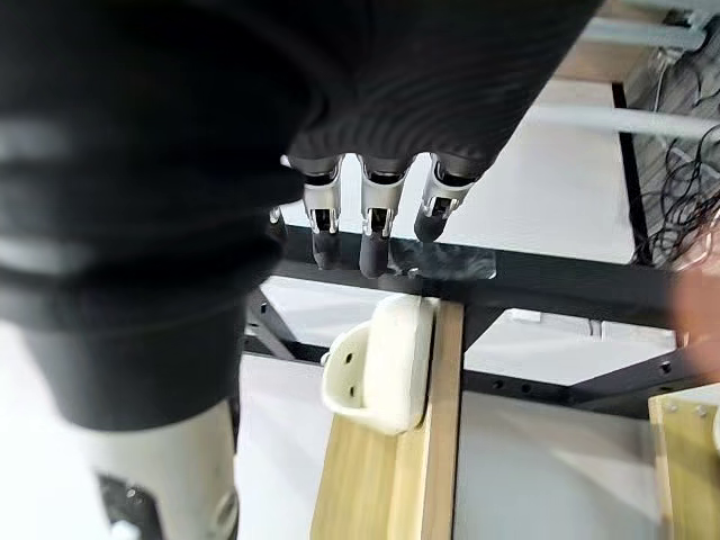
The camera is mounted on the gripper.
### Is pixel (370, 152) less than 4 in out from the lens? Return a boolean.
True

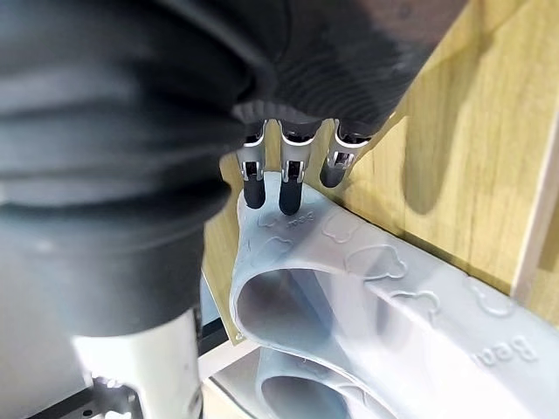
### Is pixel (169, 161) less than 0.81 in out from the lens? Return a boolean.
False

